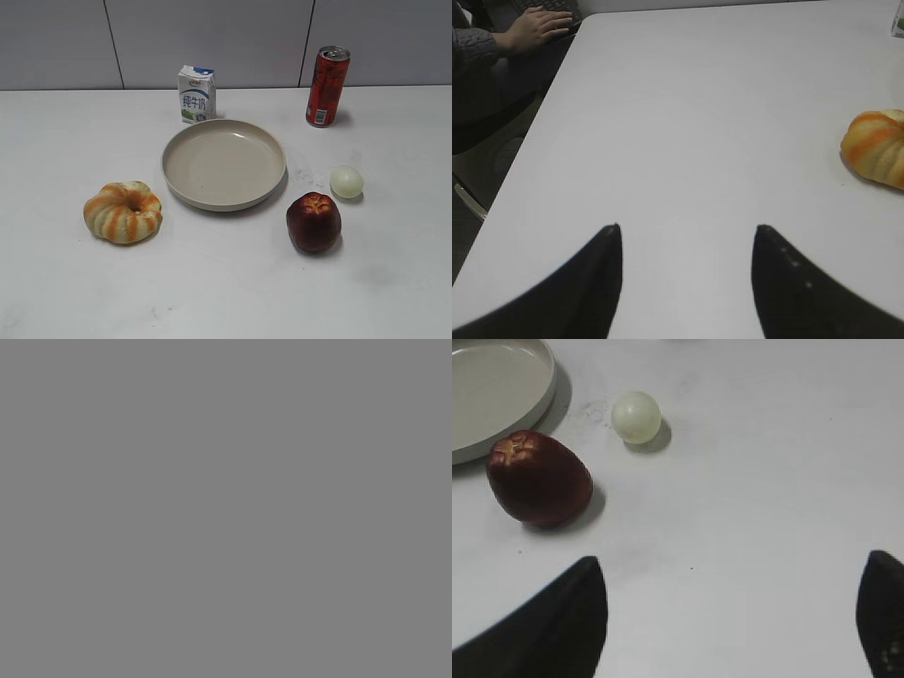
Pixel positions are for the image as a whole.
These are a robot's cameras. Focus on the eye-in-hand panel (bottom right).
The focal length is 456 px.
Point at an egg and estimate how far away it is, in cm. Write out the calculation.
Position in the image: (637, 417)
Endpoints: (624, 394), (648, 442)
Span in pixels = √((648 − 624)² + (442 − 394)²) = 54 px
Actual span ≈ 4.7 cm
Distance = focal length × actual span / span in pixels = 456 × 4.7 / 54 = 39.7 cm
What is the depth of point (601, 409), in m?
0.478
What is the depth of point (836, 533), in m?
0.373
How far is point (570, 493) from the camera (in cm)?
36.8
